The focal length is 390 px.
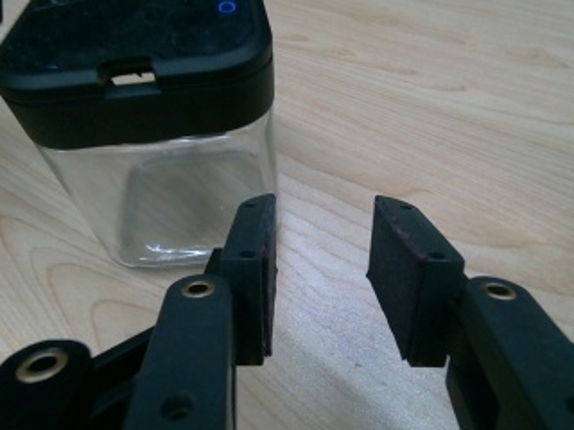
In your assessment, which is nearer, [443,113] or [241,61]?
[241,61]

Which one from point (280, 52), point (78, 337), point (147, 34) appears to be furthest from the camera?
point (280, 52)

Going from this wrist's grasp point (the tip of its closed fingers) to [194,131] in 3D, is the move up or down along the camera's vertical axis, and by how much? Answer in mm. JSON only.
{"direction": "up", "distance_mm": 28}

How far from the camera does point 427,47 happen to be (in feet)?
0.892

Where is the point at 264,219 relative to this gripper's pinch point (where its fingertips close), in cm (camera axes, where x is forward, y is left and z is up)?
(-2.5, 1.5, 0.6)

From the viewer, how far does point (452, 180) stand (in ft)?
0.611

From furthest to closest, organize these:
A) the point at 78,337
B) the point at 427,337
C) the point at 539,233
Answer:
the point at 539,233, the point at 78,337, the point at 427,337

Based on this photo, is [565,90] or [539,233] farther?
[565,90]

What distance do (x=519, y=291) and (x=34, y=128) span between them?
11.4 cm

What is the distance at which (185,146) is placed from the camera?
0.107 m

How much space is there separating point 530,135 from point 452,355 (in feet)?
0.586

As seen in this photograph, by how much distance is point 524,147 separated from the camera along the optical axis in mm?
200

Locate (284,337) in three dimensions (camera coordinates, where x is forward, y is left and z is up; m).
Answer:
(0.138, 0.001, -0.043)

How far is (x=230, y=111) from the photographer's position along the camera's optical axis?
0.099 meters

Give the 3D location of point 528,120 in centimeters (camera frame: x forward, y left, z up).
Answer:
(21.4, -13.5, 5.3)

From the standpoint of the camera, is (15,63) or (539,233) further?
(539,233)

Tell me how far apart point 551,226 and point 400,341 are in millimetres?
124

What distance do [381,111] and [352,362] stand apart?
14.7cm

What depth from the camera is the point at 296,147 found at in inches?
8.11

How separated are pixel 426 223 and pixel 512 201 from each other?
11.3 centimetres

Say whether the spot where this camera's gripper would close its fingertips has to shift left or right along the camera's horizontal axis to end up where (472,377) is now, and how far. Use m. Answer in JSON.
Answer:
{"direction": "right", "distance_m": 0.022}

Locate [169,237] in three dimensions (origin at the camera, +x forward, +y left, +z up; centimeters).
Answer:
(13.9, 4.2, -0.8)

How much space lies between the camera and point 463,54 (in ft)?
0.867

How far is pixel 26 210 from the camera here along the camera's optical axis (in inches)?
7.21

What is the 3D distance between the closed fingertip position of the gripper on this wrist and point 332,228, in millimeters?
58

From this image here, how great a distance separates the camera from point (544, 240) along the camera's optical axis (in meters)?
0.161

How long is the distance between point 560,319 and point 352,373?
79mm
